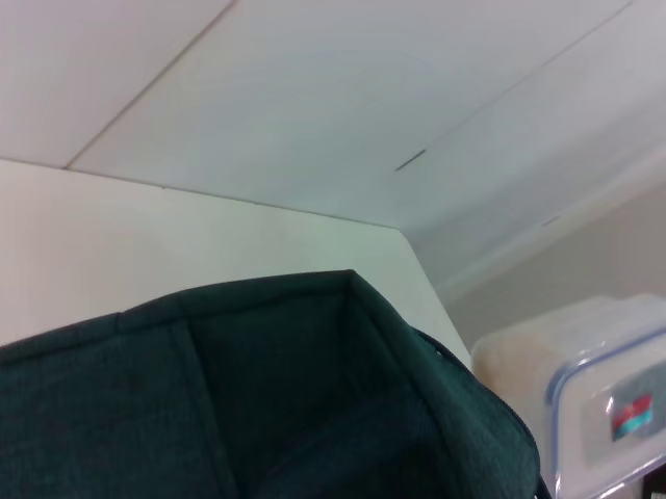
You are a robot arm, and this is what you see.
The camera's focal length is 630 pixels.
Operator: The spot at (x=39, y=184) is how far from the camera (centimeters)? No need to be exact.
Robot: Roughly 45 centimeters from the viewpoint.
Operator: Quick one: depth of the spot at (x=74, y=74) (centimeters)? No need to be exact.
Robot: 39 centimeters.
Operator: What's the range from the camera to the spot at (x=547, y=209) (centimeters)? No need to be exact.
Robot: It's roughly 117 centimeters from the lens.
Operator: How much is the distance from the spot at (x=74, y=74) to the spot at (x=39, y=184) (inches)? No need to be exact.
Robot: I get 4 inches.
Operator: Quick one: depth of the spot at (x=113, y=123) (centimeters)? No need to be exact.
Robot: It's 45 centimeters away.
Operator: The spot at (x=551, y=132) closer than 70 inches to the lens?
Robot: Yes.
